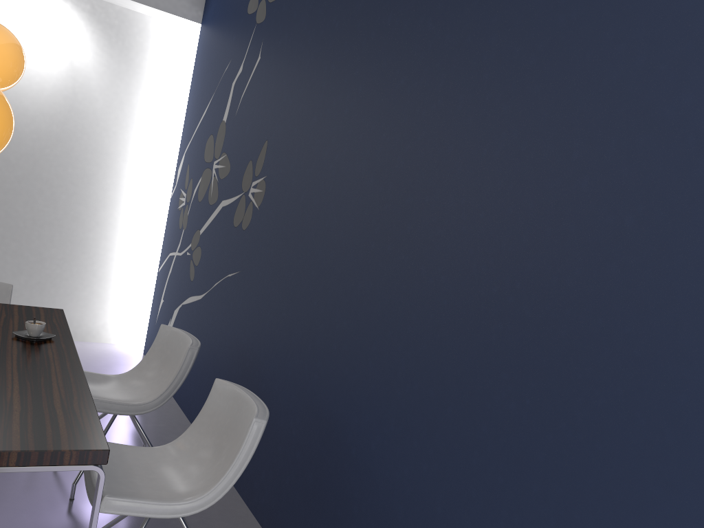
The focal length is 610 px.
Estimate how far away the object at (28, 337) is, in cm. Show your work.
Opposite edges: (12, 333), (54, 337)
Real size ≈ 19.8 cm
Apparent size = √((54 - 12)² + (337 - 333)²) = 42 px
Depth = focal length · real size / apparent size = 610 · 19.8 / 42 = 287.6 cm
